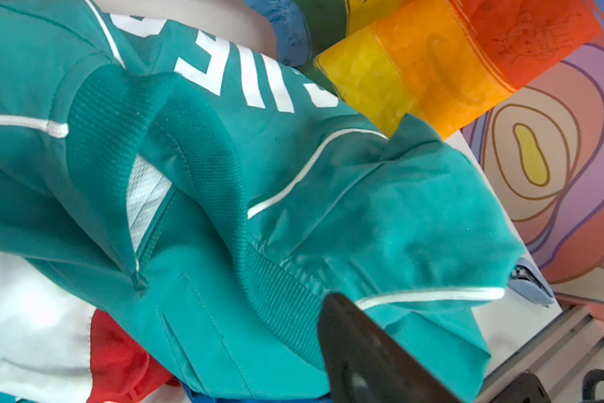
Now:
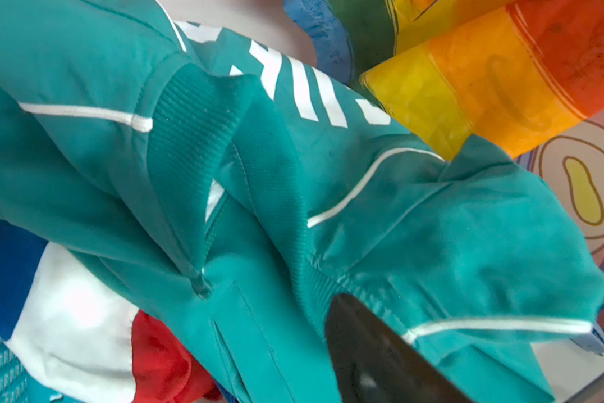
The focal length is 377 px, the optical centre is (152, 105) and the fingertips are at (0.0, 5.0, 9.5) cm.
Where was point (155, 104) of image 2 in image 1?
[69, 108]
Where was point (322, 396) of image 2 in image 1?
[274, 375]
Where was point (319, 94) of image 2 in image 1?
[267, 80]
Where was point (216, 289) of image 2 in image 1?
[161, 282]
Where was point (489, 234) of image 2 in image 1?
[415, 211]
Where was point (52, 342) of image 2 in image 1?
[4, 346]
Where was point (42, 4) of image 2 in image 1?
out of view
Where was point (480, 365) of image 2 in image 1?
[424, 330]
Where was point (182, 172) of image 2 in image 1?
[99, 176]
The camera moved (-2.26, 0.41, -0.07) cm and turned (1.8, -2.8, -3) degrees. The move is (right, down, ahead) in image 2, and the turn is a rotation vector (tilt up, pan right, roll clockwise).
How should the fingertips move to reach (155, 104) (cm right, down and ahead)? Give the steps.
Same point in image 1: (69, 108)
Lens distortion: small
With the camera's turn undone = (69, 108) rotated by (-1.8, 2.8, 3) degrees = (88, 116)
Shift in x = 88 - 155 = -67 px
Pixels from centre = 88 - 152 = -64 px
Depth = (focal length × move right - pixels from centre × move ahead) / shift = (377 × (-2.26) - (-64) × (-0.07)) / (-67) = (-852.02 - 4.48) / (-67) = -856.5 / (-67) = 12.8 cm
Right of the camera = (x - centre x) × depth / focal length = (155 - 152) × 12.8 / 377 = 0.1 cm
Down from the camera = (y - centre y) × depth / focal length = (104 - 105) × 12.8 / 377 = 0.0 cm
Offset = (right, down, depth) - fingertips = (0.1, 0.0, 12.8) - (0.0, 5.0, 9.5) = (0.1, -5.0, 3.3) cm
Between the fingers? no
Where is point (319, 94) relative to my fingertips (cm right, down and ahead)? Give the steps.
Same point in image 1: (267, 80)
Lens distortion: small
With the camera's turn undone = (267, 80) rotated by (-1.8, 2.8, 3) degrees = (288, 98)
Shift in x = 288 - 319 = -31 px
Pixels from centre = 288 - 152 = 136 px
Depth = (focal length × move right - pixels from centre × move ahead) / shift = (377 × (-2.26) - 136 × (-0.07)) / (-31) = (-852.02 - (-9.52)) / (-31) = -842.5 / (-31) = 27.2 cm
Right of the camera = (x - centre x) × depth / focal length = (319 - 152) × 27.2 / 377 = 12.0 cm
Down from the camera = (y - centre y) × depth / focal length = (94 - 105) × 27.2 / 377 = -0.8 cm
Offset = (right, down, depth) - fingertips = (12.0, -0.8, 27.2) - (0.0, 5.0, 9.5) = (12.0, -5.8, 17.7) cm
Between the fingers? no
